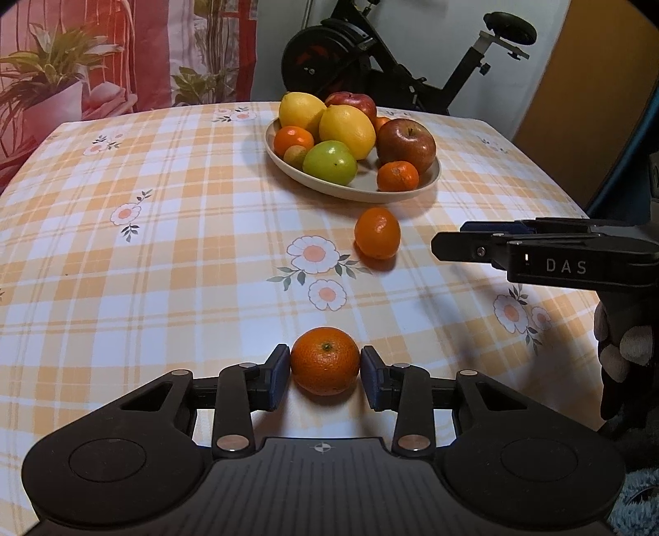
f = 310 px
relative to the exercise bike near (325, 58), is the orange-checked flowered cloth near (156, 244) left or right in the picture?

Left.

The mandarin near (325, 354) is staying where it is; to get the beige plate near (365, 192) there, must it go farther from the camera or closer to it?

Closer.

Would you say the green apple near (328, 161) is wider than 3.4 centimetres?

Yes.

Which direction on screen, down or up, brings the exercise bike near (325, 58) to the green apple near (328, 161)?

Down.

